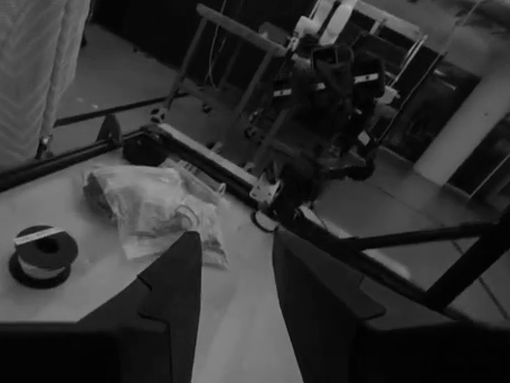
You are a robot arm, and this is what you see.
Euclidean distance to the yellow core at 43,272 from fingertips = 33.8 centimetres
